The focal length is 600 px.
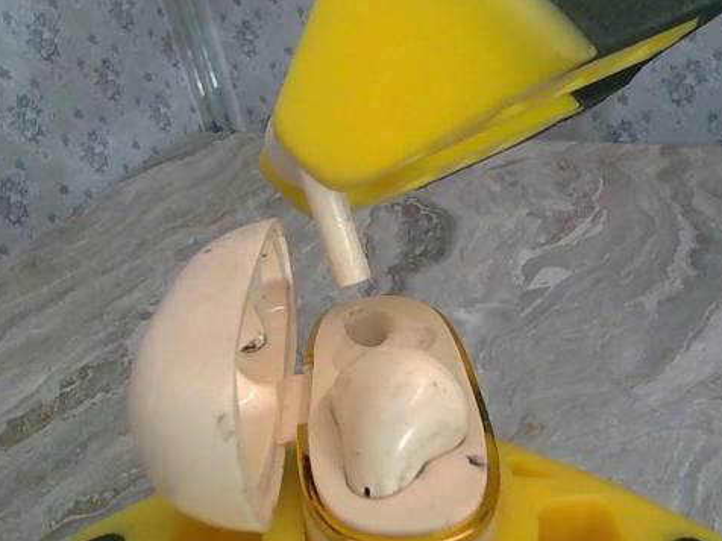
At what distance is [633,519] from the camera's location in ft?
0.210

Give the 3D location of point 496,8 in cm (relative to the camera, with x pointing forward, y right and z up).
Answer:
(6.7, 1.6, 3.0)

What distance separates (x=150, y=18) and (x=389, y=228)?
0.461 metres

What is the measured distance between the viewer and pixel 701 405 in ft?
1.015

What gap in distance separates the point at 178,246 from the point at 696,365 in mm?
425

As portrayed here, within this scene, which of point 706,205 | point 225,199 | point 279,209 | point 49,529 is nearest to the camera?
point 49,529

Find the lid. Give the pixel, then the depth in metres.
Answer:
(207,375), 0.056 metres

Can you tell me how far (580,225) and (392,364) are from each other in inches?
17.22

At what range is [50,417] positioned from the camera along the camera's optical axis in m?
0.392

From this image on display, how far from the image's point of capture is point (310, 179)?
0.285 feet

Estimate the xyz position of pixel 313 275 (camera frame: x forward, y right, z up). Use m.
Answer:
(0.472, -0.037, -0.003)

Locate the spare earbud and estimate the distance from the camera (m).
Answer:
[340, 235], 0.087 m

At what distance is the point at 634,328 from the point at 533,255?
0.101 metres

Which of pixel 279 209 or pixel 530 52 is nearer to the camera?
pixel 530 52

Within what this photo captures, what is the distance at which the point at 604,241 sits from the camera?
44.1cm

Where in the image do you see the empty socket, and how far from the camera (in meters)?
(369,328), 0.092 meters

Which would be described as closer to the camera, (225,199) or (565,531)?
(565,531)

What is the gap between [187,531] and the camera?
68 millimetres

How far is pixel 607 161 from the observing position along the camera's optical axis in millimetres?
541

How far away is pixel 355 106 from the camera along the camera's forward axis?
7.7cm
